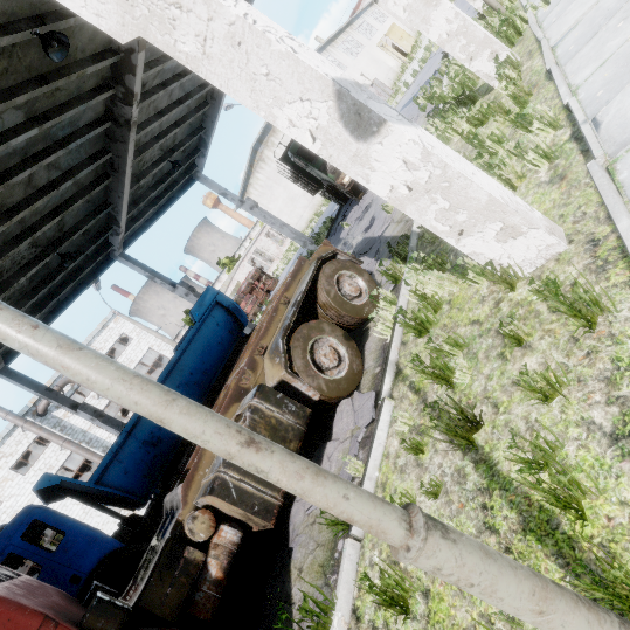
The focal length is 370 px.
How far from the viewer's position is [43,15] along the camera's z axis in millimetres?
6762

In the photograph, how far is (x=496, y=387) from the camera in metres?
3.24

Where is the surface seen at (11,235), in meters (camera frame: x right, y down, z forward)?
(-8.22, -2.17, 9.86)

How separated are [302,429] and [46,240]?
11159 millimetres

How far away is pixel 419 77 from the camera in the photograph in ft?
71.7

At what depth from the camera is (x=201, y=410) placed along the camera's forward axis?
1.16 meters

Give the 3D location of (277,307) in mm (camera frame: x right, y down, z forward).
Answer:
(-666, -141, 6593)

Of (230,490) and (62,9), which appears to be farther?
(62,9)

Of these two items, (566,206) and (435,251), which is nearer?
(566,206)

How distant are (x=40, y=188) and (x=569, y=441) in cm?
1252

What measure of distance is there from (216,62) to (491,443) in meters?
3.78

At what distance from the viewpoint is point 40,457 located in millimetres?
25773

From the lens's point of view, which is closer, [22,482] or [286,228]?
[286,228]

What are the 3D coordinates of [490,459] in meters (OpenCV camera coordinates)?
(1.32, 1.08, 2.91)

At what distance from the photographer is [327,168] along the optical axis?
14.1 metres

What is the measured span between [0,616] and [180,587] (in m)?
1.50

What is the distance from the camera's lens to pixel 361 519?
125 centimetres

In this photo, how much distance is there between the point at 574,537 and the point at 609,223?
2.35 meters

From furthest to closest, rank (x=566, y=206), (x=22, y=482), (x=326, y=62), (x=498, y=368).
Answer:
(x=22, y=482), (x=566, y=206), (x=498, y=368), (x=326, y=62)

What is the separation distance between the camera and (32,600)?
3.45 metres

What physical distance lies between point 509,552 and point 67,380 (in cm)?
3191

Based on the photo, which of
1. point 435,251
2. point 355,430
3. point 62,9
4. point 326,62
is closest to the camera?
point 326,62

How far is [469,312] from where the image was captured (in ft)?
13.7
